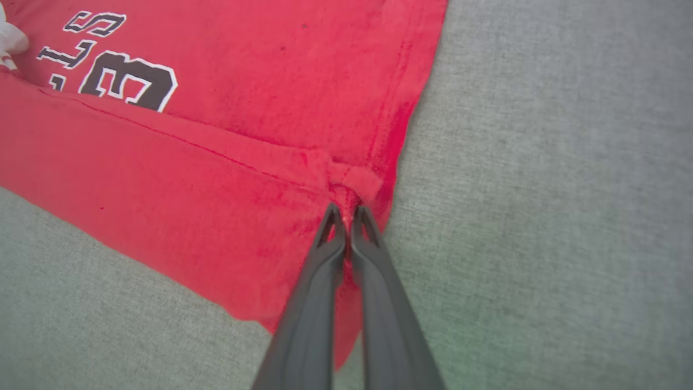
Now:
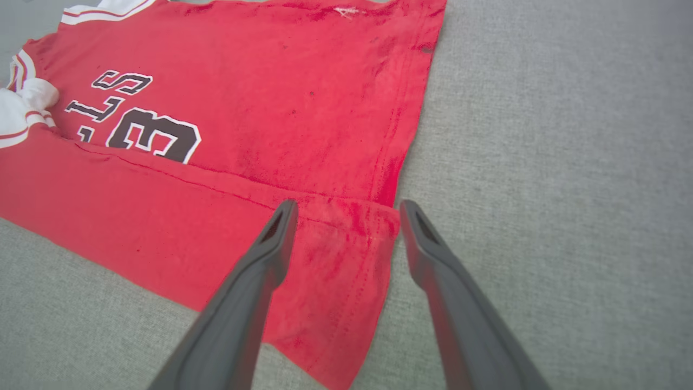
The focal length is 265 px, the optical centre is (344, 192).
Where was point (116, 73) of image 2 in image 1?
[88, 14]
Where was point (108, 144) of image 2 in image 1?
[80, 93]
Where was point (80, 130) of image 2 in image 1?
[51, 78]
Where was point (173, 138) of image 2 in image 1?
[146, 84]
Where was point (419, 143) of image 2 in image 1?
[433, 84]
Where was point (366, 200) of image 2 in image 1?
[366, 152]
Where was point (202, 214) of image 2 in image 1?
[178, 169]
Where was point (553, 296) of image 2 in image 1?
[586, 269]
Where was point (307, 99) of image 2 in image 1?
[299, 33]
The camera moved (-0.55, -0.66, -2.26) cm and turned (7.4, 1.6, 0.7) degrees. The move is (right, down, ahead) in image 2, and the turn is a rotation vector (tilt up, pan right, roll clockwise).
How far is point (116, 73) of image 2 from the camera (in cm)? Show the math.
Match in image 1: (88, 14)
Lens distortion: too large to triangulate
Depth by eye ≈ 23.8 cm
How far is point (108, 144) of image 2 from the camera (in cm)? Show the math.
Match in image 1: (80, 93)
Lens distortion: too large to triangulate
Depth by eye ≈ 19.9 cm
